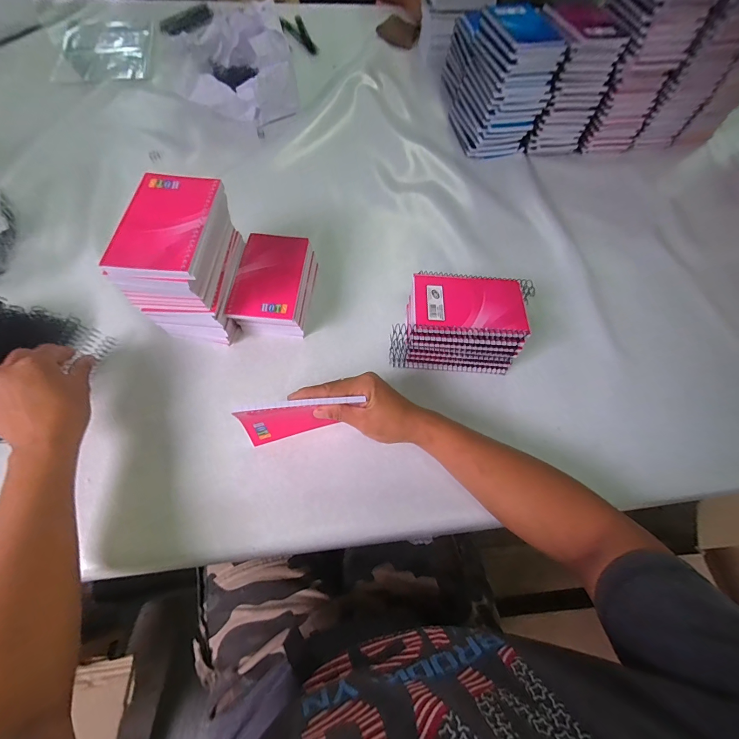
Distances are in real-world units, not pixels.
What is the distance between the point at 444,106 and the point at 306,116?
298mm

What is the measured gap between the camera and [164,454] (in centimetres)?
38.1

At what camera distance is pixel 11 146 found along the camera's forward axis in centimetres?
62.7

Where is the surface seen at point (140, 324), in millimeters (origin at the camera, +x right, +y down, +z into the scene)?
(-299, -59, 454)

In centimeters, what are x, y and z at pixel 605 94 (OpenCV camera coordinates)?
(39.7, -46.1, 58.3)

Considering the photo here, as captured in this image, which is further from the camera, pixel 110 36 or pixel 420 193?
pixel 110 36

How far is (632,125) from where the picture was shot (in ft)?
2.13

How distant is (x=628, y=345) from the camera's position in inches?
20.11

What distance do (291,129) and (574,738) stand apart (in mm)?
861

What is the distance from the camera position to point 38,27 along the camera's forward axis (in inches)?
29.97

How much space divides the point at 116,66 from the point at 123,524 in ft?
3.02

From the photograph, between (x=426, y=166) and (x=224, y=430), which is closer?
(x=224, y=430)

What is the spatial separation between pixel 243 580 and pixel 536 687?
36.6cm

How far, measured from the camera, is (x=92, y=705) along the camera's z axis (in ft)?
1.34

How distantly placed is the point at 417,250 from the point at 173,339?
38.5 centimetres

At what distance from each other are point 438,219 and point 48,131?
754 mm

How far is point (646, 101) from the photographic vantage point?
0.62 m

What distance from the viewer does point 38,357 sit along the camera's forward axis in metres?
0.33

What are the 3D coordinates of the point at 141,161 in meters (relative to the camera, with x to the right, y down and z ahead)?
(-0.392, -0.356, 0.596)

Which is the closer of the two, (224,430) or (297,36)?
(224,430)

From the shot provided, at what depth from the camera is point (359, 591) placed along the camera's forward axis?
43.7 centimetres

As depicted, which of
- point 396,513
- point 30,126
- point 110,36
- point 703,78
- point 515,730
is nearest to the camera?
point 515,730

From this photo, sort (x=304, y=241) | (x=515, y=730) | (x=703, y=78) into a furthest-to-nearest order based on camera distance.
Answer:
(x=703, y=78), (x=304, y=241), (x=515, y=730)
